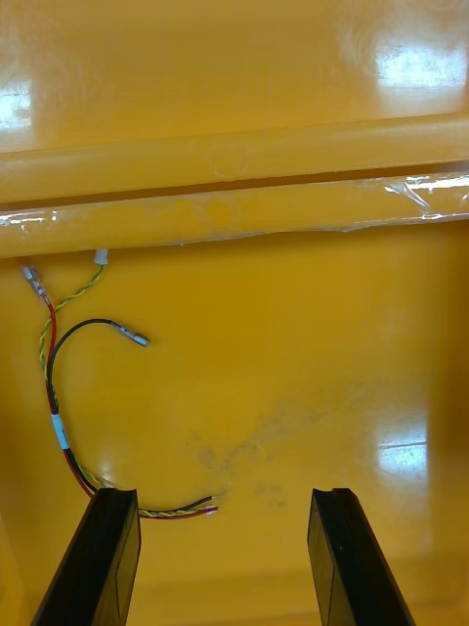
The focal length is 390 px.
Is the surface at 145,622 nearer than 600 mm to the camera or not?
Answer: yes
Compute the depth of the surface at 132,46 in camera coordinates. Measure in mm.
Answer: about 168 mm
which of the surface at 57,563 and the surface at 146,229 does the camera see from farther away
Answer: the surface at 57,563
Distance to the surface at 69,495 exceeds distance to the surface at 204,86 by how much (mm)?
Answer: about 59 mm
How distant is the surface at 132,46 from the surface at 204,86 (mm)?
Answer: about 35 mm
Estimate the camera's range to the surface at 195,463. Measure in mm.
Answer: about 229 mm
